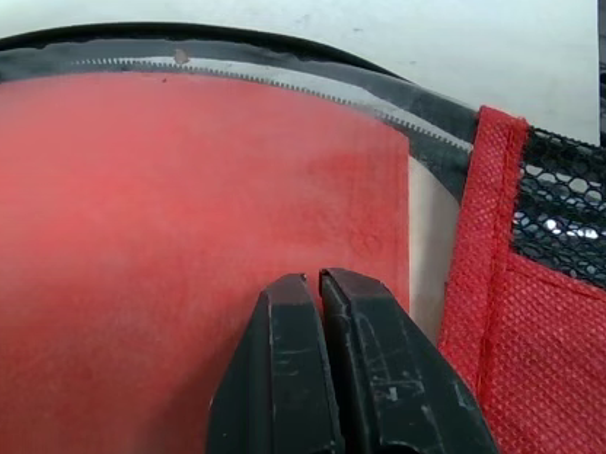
How far does the zip teeth at pixel (273,80) sit from the spot at pixel (584,293)?
[A] 6 inches
[B] 2 inches
[C] 3 inches
[D] 1 inch
-> [C] 3 inches
How far does the spot at pixel (144,69) sit from the spot at pixel (402,57)?
[A] 2 inches
[B] 4 inches
-> [B] 4 inches
How far does the spot at pixel (2,365) sit from the spot at pixel (32,72)?
[A] 16 inches
[B] 34 inches
[C] 3 inches
[D] 7 inches
-> [C] 3 inches
How far does the spot at pixel (93,217) sit from the spot at pixel (303,274)? No need to be exact.
-> 2 inches
